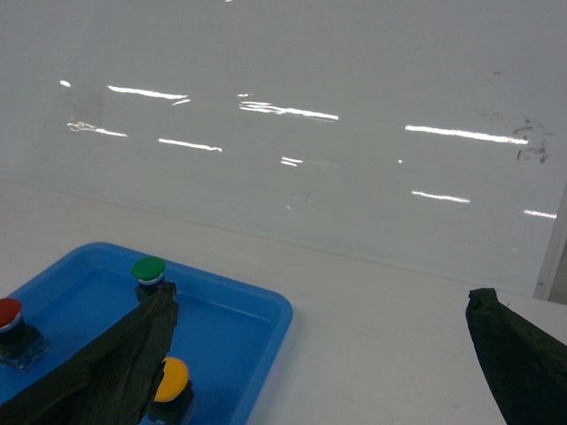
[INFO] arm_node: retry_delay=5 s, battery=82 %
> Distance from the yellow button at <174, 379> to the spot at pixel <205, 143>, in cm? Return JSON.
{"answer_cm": 40.8}
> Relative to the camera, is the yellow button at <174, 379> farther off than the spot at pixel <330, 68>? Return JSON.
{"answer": false}
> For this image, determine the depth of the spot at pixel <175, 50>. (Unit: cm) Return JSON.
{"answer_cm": 57.7}
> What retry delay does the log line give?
5 s
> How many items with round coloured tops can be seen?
Three.
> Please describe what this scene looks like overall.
A blue tray holding some small black items with colourful round tops sits on a pale table. Behind the table is a grey-white panel with bright light reflections and a few dark smudges. Dark gripper fingers reach in from the lower part of the view.
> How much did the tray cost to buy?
I can't tell from the photo.
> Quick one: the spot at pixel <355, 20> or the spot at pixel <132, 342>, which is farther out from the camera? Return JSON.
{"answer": "spot at pixel <355, 20>"}
